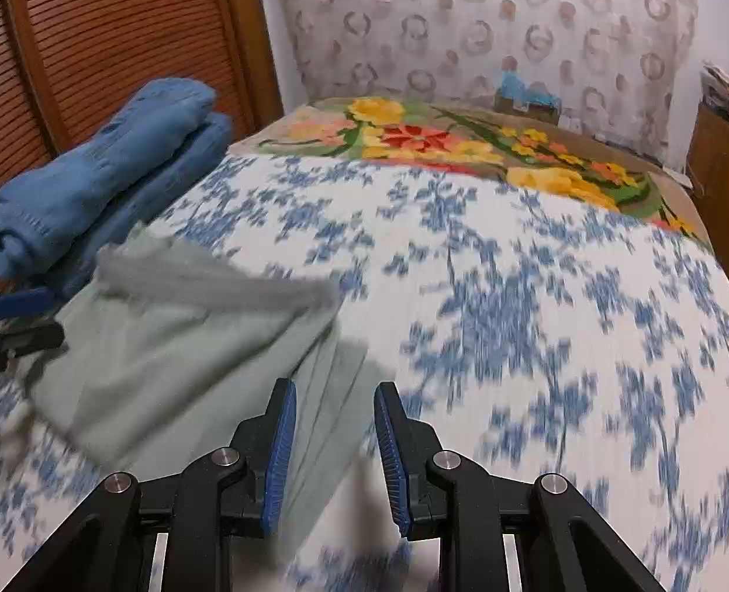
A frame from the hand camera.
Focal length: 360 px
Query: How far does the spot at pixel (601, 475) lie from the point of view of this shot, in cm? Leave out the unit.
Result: 12.7
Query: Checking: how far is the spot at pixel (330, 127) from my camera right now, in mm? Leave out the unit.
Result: 1070
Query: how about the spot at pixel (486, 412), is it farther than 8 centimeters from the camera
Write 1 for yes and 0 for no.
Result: 1
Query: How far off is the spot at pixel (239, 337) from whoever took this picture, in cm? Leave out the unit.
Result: 17.0
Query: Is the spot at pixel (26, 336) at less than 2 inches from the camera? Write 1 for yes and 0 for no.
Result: 0
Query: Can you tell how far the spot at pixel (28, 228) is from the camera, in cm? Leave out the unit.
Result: 17.7
